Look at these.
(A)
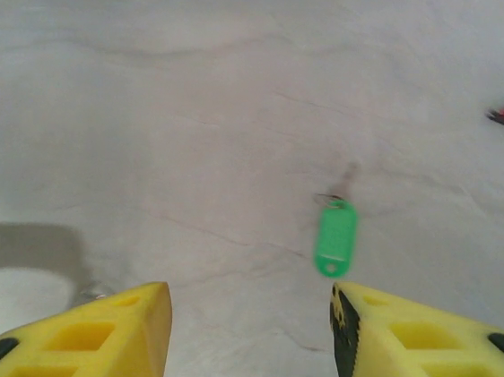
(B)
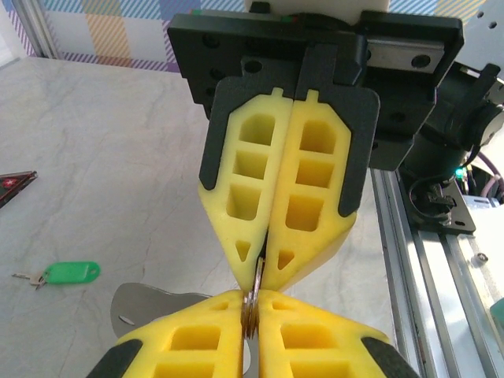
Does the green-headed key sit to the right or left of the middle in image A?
right
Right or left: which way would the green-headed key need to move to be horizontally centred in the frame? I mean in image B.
right
